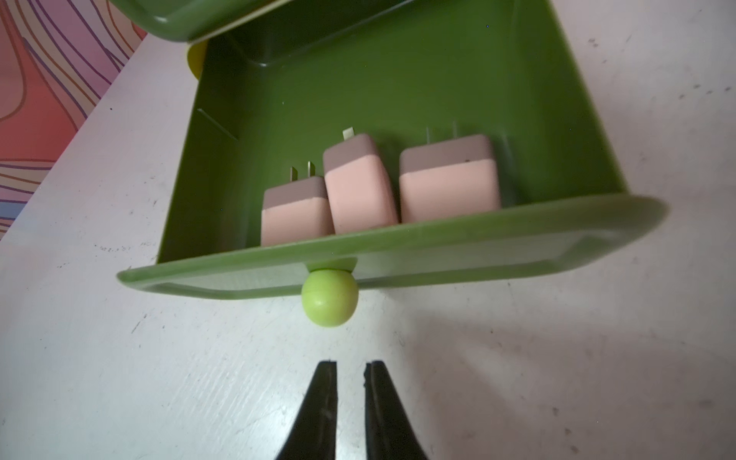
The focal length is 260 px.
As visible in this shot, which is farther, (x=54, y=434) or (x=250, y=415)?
(x=54, y=434)

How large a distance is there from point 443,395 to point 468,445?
1.8 cm

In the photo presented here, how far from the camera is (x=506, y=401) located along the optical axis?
0.347ft

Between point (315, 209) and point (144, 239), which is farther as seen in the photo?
point (144, 239)

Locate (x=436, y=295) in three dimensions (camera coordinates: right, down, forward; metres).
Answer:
(0.040, 0.031, 0.129)

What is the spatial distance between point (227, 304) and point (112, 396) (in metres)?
0.111

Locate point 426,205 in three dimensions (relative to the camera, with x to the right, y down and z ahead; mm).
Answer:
(29, -10, 109)

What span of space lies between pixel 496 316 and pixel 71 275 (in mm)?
384

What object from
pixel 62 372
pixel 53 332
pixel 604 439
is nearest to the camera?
pixel 604 439

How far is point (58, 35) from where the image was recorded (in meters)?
0.382

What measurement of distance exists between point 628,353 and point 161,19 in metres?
0.252

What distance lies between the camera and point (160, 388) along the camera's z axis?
17.4 cm

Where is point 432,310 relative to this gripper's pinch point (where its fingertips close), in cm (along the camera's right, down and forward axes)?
(3.7, -1.3, 3.2)

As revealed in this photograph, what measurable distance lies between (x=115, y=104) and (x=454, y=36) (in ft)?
1.530

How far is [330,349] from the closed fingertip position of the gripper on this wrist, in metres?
0.048

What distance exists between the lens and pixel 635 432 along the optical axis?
9.0 cm

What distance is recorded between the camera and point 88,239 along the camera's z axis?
272mm

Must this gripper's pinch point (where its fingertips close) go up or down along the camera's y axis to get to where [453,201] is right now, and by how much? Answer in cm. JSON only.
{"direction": "up", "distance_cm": 6.1}

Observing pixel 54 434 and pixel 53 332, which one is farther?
pixel 53 332

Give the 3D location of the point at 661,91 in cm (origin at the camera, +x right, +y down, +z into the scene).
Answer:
(14.1, -5.9, 11.9)

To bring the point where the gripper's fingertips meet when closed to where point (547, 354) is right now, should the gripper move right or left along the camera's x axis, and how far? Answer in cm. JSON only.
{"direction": "right", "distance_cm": 7.8}

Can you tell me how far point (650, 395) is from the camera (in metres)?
0.092

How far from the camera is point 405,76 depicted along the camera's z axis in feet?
0.482

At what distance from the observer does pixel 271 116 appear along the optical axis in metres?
0.179

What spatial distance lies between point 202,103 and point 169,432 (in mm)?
190

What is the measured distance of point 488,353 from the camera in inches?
4.46

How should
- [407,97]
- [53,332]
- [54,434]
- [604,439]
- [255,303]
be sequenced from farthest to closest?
1. [53,332]
2. [54,434]
3. [255,303]
4. [407,97]
5. [604,439]
